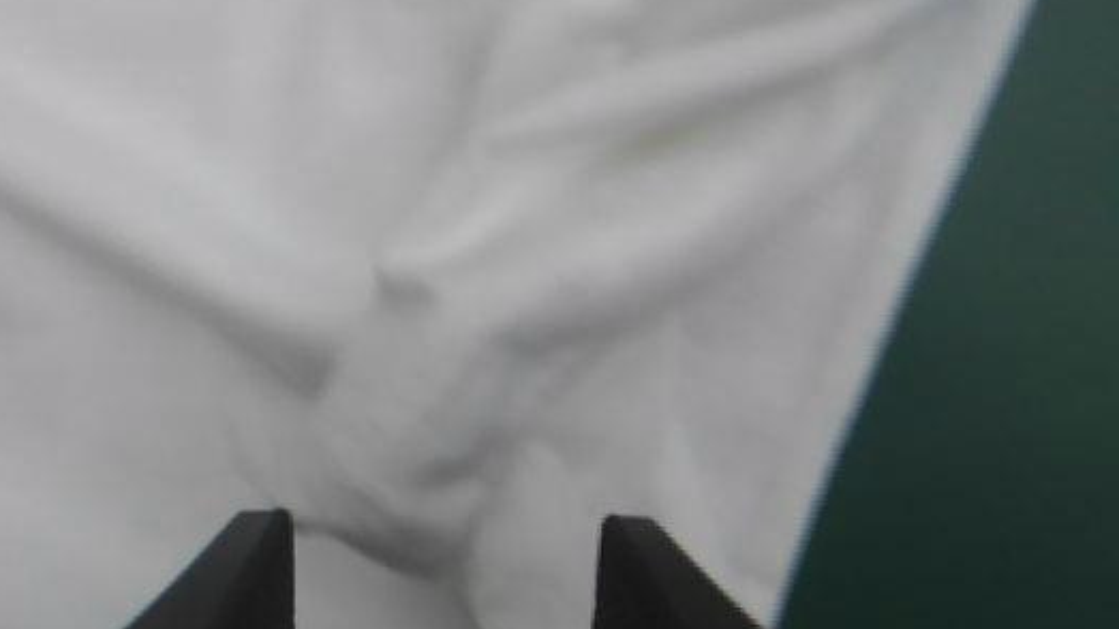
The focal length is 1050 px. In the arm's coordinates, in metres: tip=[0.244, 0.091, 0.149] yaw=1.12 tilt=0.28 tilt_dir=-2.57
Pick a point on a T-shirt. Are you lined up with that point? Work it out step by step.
T-shirt: pixel (446, 202)
Going straight down, the gripper lands at: (529, 420)
Gap right in the image ≈ -0.016 m
Gap up in the image ≈ 0.037 m
Image right, in the arm's axes = (cos(yaw), sin(yaw)) = (cos(1.12), sin(1.12)) = (0.436, 0.900)
Image up, in the arm's axes = (-sin(yaw), cos(yaw)) = (-0.900, 0.436)
Move = gap right · image right + gap up · image up = -0.016 · (0.436, 0.900) + 0.037 · (-0.900, 0.436) = (-0.040, 0.002) m
Goal = tip + move = (0.244, 0.091) + (-0.040, 0.002) = (0.204, 0.093) m
Length of the move = √((-0.040)² + 0.002²) = 0.040 m
Lined up (within 0.02 m)? 0.040 ≥ 0.02, so no
